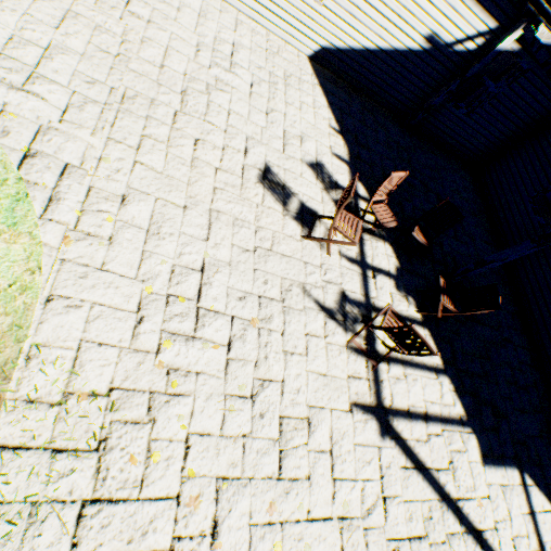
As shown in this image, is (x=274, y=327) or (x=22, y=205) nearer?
(x=22, y=205)

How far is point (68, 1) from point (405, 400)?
25.4ft

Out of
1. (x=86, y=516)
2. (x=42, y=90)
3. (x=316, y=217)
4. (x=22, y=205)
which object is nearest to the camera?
(x=86, y=516)

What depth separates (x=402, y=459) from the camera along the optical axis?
4.96m

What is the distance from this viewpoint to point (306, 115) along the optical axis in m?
7.12

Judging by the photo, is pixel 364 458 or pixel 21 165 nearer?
pixel 21 165

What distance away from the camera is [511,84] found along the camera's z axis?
875 centimetres

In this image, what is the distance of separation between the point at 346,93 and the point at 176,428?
8.26 meters

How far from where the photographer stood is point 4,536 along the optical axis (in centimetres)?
249

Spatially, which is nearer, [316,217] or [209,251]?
[209,251]

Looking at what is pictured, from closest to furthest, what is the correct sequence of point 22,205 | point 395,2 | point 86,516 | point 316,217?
point 86,516
point 22,205
point 316,217
point 395,2

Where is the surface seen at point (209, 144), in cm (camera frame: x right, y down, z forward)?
(-103, -202, 528)

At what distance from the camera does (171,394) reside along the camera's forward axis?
357 cm

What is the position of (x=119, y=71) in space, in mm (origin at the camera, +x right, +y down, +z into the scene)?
(-2256, -2953, 4850)

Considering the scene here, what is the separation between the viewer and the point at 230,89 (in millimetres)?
6092

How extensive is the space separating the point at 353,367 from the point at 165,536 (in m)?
3.09

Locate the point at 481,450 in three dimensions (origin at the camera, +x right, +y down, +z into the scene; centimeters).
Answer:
(337, 289, 597)

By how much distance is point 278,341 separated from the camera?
457 centimetres

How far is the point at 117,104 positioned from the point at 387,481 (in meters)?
6.20

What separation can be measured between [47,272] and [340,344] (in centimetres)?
383

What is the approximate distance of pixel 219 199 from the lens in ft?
16.3

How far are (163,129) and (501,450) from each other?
7662 mm

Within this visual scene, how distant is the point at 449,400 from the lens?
6.03 meters
